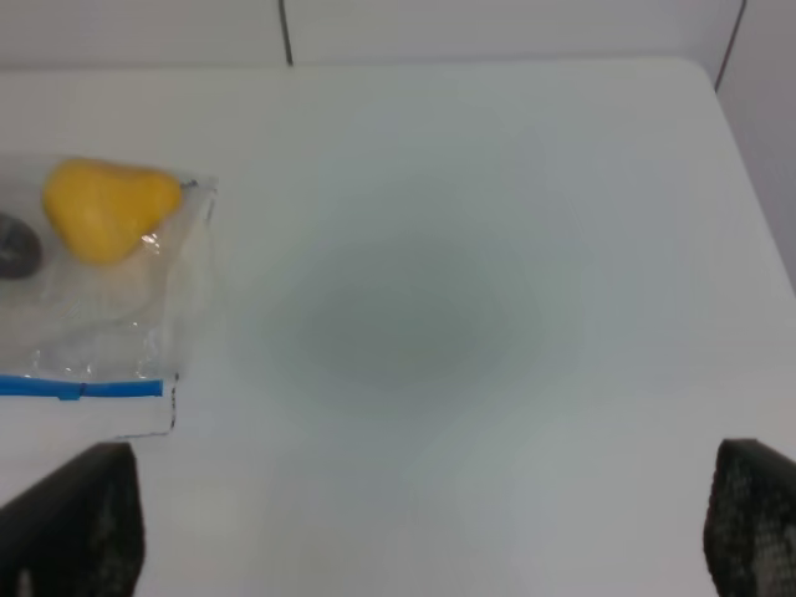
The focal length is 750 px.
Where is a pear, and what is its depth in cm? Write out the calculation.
Pixel: (106, 207)
Endpoints: (101, 264), (116, 163)
Size in pixels = sqrt((116 - 101)^2 + (264 - 163)^2) = 102 px
Actual size ≈ 6.8 cm
Distance from the camera = focal length * actual size / size in pixels = 750 * 6.8 / 102 = 50.0 cm
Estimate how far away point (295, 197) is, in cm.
57.1
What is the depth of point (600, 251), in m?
0.52
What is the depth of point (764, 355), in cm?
46.8
